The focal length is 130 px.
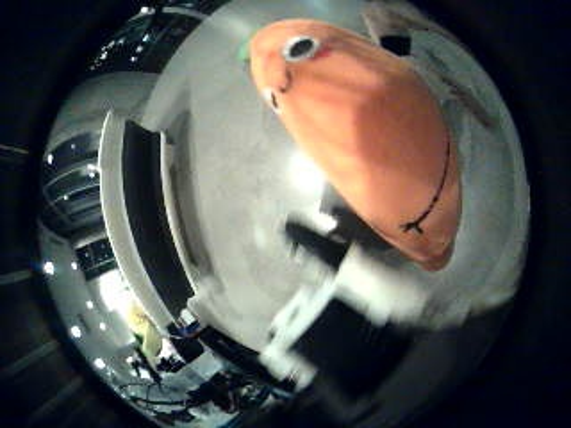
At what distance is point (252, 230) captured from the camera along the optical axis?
129 millimetres

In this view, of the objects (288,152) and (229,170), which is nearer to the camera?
(288,152)

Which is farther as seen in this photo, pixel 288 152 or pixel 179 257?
pixel 179 257

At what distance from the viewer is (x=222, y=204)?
0.471 ft

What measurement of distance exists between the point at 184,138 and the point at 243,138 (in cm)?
13.5

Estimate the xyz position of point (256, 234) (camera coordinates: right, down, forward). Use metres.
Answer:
(-0.027, 0.023, 0.128)

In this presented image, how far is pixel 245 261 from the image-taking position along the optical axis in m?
0.15

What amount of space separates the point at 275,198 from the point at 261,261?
69 millimetres

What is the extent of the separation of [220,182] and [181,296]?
210 mm

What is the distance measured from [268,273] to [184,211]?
7.07 inches

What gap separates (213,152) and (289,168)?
0.325 feet

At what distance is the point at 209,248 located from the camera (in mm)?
181

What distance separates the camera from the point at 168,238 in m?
0.17

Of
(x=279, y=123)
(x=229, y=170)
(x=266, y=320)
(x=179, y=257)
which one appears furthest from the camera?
(x=179, y=257)

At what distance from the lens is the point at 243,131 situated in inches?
4.34

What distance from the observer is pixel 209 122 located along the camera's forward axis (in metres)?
0.13

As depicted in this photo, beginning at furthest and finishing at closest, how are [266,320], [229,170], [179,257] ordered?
[179,257] → [266,320] → [229,170]

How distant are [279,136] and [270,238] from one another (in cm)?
8.7

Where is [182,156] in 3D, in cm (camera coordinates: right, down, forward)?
(-15.9, -8.7, 17.1)

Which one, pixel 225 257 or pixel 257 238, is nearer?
pixel 257 238

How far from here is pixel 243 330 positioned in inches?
8.29

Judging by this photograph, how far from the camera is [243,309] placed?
180 mm

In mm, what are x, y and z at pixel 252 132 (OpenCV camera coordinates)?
(-27, -69, 106)
